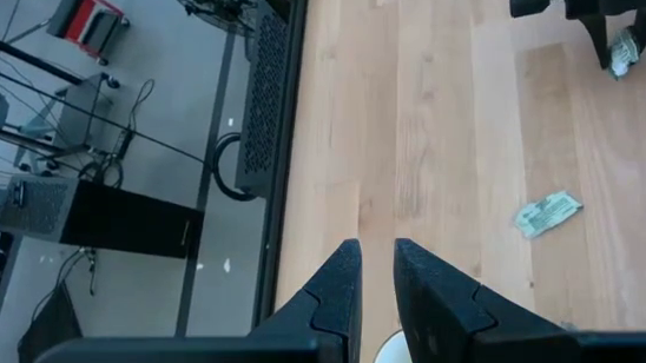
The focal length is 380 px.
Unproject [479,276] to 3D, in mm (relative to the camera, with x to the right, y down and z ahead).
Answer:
(157, 95, 376)

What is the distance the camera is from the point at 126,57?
9.168 feet

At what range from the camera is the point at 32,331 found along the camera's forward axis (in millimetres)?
2233

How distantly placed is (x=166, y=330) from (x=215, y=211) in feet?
1.88

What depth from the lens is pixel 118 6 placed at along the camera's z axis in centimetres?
312.4

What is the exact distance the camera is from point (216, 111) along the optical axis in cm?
208.9

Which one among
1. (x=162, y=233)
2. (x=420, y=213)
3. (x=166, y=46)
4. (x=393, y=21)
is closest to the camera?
(x=420, y=213)

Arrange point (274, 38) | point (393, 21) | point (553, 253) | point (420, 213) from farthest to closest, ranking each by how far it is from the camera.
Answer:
1. point (274, 38)
2. point (393, 21)
3. point (420, 213)
4. point (553, 253)

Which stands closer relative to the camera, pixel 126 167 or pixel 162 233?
pixel 162 233

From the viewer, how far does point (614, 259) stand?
322 mm

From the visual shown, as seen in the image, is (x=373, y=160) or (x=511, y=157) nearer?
(x=511, y=157)

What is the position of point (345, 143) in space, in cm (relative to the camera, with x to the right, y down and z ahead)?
(3.1, -5.1, 51.1)

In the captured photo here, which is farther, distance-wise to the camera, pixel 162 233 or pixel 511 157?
pixel 162 233

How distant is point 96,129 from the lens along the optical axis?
2.64 metres

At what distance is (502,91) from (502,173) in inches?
3.85

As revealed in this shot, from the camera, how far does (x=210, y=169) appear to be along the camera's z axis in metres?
1.96

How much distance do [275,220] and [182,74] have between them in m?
2.14

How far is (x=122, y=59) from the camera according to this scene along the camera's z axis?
2819mm

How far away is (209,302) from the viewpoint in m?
1.66

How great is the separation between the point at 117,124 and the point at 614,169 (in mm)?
2700

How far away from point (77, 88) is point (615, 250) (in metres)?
3.09

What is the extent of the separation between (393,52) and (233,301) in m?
1.35

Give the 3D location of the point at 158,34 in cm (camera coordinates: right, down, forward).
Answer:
(-112.9, -101.0, 266.3)
